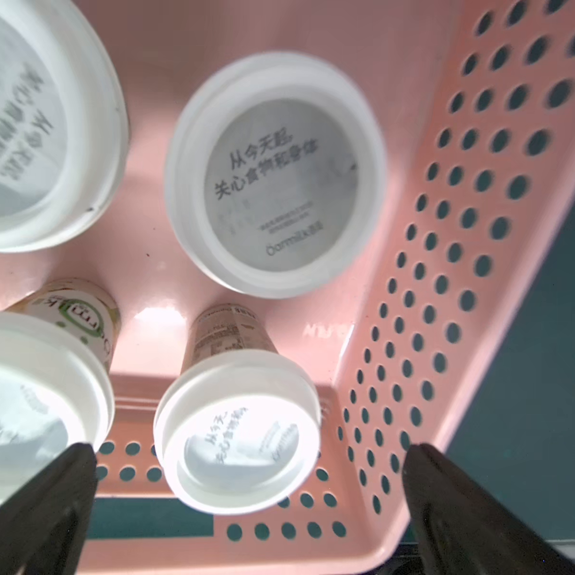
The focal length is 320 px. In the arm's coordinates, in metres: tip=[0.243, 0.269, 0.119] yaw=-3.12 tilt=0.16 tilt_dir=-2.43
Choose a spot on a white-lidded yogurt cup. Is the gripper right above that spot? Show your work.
White-lidded yogurt cup: at (236, 428)
Where the gripper would land: (237, 399)
Offset right in the picture ≈ 0.000 m
Offset up in the picture ≈ -0.015 m
Picture right, in the arm's axes = (cos(yaw), sin(yaw)) = (cos(-3.12), sin(-3.12)) = (-1.000, -0.022)
Picture up, in the arm's axes = (-sin(yaw), cos(yaw)) = (0.022, -1.000)
Move = offset right × picture right + offset up × picture up = 0.000 × (-1.000, -0.022) + (-0.015) × (0.022, -1.000) = (0.000, 0.015) m
Goal = tip + move = (0.243, 0.269) + (0.000, 0.015) = (0.243, 0.284) m
Length of the move = √(0.000² + 0.015²) = 0.015 m
Lined up (within 0.02 m)? 0.015 < 0.02, so yes
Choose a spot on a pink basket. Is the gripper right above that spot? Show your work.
Pink basket: at (498, 82)
Where the gripper would land: (237, 399)
Offset right in the picture ≈ 0.118 m
Offset up in the picture ≈ 0.106 m
Picture right, in the arm's axes = (cos(yaw), sin(yaw)) = (cos(-3.12), sin(-3.12)) = (-1.000, -0.022)
Picture up, in the arm's axes = (-sin(yaw), cos(yaw)) = (0.022, -1.000)
Move = offset right × picture right + offset up × picture up = 0.118 × (-1.000, -0.022) + 0.106 × (0.022, -1.000) = (-0.116, -0.109) m
Goal = tip + move = (0.243, 0.269) + (-0.116, -0.109) = (0.127, 0.160) m
Length of the move = √((-0.116)² + (-0.109)²) = 0.159 m
Lined up (within 0.02 m)? 0.159 ≥ 0.02, so no
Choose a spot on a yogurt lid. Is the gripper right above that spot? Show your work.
Yogurt lid: at (0, 392)
Where the gripper would land: (237, 399)
Offset right in the picture ≈ -0.086 m
Offset up in the picture ≈ 0.004 m
Picture right, in the arm's axes = (cos(yaw), sin(yaw)) = (cos(-3.12), sin(-3.12)) = (-1.000, -0.022)
Picture up, in the arm's axes = (-sin(yaw), cos(yaw)) = (0.022, -1.000)
Move = offset right × picture right + offset up × picture up = -0.086 × (-1.000, -0.022) + 0.004 × (0.022, -1.000) = (0.086, -0.002) m
Goal = tip + move = (0.243, 0.269) + (0.086, -0.002) = (0.329, 0.267) m
Length of the move = √(0.086² + (-0.002)²) = 0.086 m
Lined up (within 0.02 m)? 0.086 ≥ 0.02, so no
